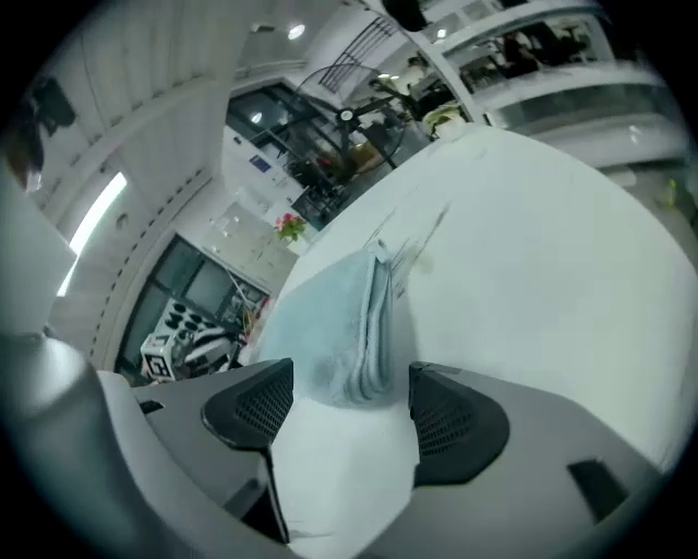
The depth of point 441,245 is fourteen centimetres.
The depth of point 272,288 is two hundred fifty-two centimetres.
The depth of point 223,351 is twenty-five centimetres.
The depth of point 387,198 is thirty-one centimetres.
